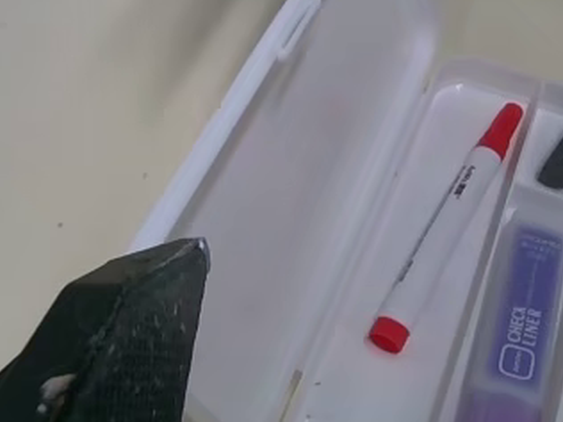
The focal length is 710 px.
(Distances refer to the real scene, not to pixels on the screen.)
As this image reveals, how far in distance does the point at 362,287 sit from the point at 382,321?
0.017 m

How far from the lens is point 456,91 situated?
1.008 feet

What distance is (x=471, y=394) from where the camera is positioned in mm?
232

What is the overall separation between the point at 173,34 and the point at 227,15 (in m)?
0.027

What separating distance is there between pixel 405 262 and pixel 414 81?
9.3 centimetres

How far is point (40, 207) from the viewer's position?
0.285 m

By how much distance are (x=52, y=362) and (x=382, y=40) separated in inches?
9.37

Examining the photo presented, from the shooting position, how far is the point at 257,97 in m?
0.190

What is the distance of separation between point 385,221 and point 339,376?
0.065 meters

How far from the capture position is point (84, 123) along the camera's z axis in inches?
12.12

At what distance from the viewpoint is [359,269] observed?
263mm

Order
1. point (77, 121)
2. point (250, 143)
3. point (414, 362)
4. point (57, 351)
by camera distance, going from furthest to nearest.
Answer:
point (77, 121), point (414, 362), point (250, 143), point (57, 351)

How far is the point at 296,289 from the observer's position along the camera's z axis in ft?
0.850

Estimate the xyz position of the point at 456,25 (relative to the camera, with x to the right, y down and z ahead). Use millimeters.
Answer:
(84, -90, 330)

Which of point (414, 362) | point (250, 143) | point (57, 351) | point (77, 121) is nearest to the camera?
point (57, 351)

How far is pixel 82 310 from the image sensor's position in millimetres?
78

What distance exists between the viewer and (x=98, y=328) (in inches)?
2.91

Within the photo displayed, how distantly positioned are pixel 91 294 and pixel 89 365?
1.3 cm

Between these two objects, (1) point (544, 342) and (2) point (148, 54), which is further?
(2) point (148, 54)

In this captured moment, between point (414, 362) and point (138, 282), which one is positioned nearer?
point (138, 282)

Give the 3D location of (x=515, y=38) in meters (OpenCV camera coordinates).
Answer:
(0.112, -0.084, 0.325)

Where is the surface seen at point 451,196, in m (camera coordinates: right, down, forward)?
(0.068, -0.005, 0.276)

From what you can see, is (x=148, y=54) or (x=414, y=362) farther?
(x=148, y=54)
